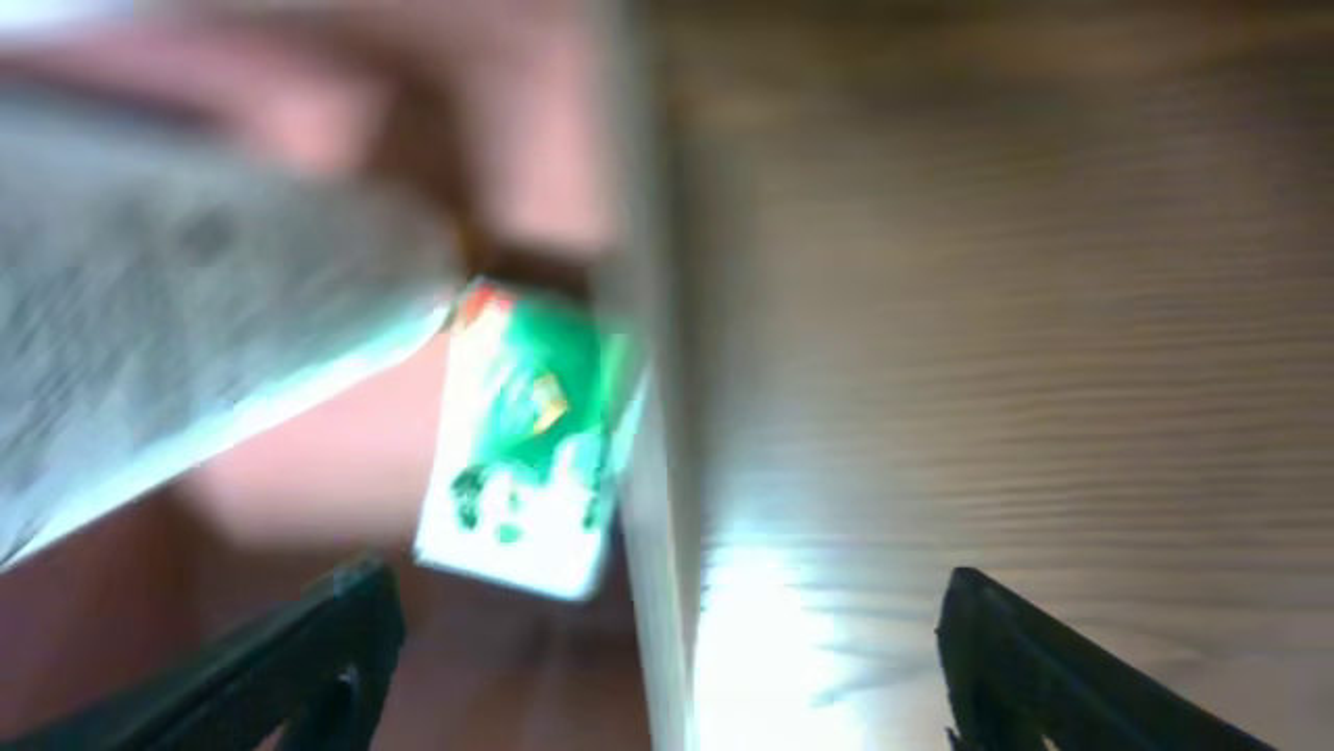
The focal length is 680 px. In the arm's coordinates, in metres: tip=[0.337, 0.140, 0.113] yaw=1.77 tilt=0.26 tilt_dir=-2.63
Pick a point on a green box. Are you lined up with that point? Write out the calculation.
Green box: at (528, 437)
Spot straight below the gripper: (695, 412)
Offset right in the image ~ -0.053 m
Offset up in the image ~ -0.008 m
Image right, in the arm's axes = (cos(yaw), sin(yaw)) = (cos(1.77), sin(1.77)) = (-0.198, 0.980)
Image up, in the arm's axes = (-sin(yaw), cos(yaw)) = (-0.980, -0.198)
Move = offset right * image right + offset up * image up = -0.053 * (-0.198, 0.980) + (-0.008) * (-0.980, -0.198) = (0.018, -0.050) m
Target = tip + move = (0.337, 0.140) + (0.018, -0.050) = (0.355, 0.090) m
Length of the move = sqrt(0.018**2 + (-0.050)**2) = 0.053 m
Lined up (within 0.02 m)? 0.053 >= 0.02, so no
